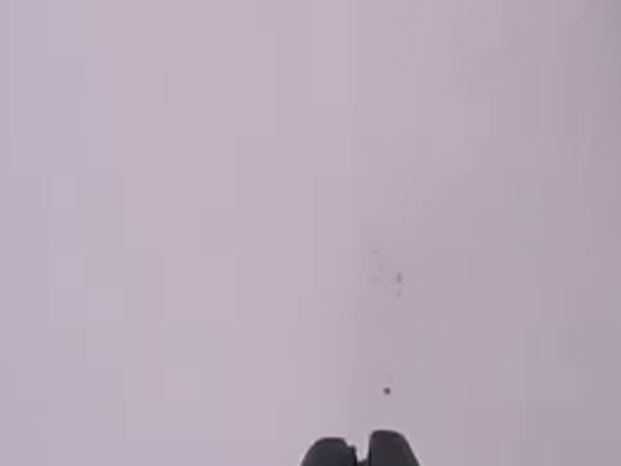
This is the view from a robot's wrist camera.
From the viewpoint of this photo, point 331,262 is 26.0 centimeters away.
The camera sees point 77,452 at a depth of 23.5 centimeters.
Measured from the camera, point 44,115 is 29.6 centimeters away.
